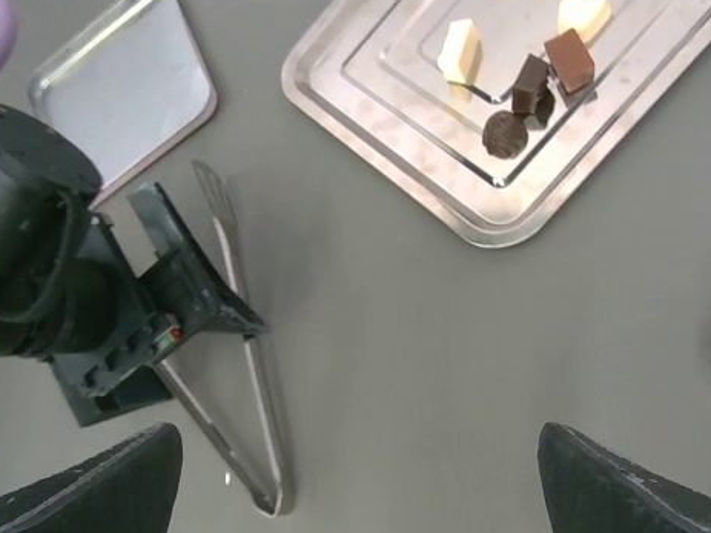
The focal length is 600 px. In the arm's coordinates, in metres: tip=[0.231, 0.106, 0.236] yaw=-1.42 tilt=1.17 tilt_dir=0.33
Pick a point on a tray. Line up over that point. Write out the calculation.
Tray: at (361, 74)
Going straight down, the gripper lands at: (509, 482)
Gap right in the picture ≈ -0.093 m
Gap up in the picture ≈ 0.305 m
Picture right, in the arm's axes = (cos(yaw), sin(yaw)) = (cos(-1.42), sin(-1.42)) = (0.150, -0.989)
Picture up, in the arm's axes = (-sin(yaw), cos(yaw)) = (0.989, 0.150)
Move = gap right * picture right + gap up * picture up = -0.093 * (0.150, -0.989) + 0.305 * (0.989, 0.150) = (0.288, 0.138) m
Goal = tip + move = (0.231, 0.106) + (0.288, 0.138) = (0.519, 0.244) m
Length of the move = sqrt(0.288^2 + 0.138^2) = 0.319 m
Lined up before moving (within 0.02 m)? 0.319 >= 0.02, so no
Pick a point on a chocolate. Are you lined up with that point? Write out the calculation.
Chocolate: at (573, 63)
Going straight down, the gripper lands at: (509, 482)
Gap right in the picture ≈ 0.059 m
Gap up in the picture ≈ 0.255 m
Picture right, in the arm's axes = (cos(yaw), sin(yaw)) = (cos(-1.42), sin(-1.42)) = (0.150, -0.989)
Picture up, in the arm's axes = (-sin(yaw), cos(yaw)) = (0.989, 0.150)
Move = gap right * picture right + gap up * picture up = 0.059 * (0.150, -0.989) + 0.255 * (0.989, 0.150) = (0.261, -0.020) m
Goal = tip + move = (0.231, 0.106) + (0.261, -0.020) = (0.492, 0.086) m
Length of the move = sqrt(0.261^2 + (-0.020)^2) = 0.262 m
Lined up (within 0.02 m)? 0.262 >= 0.02, so no
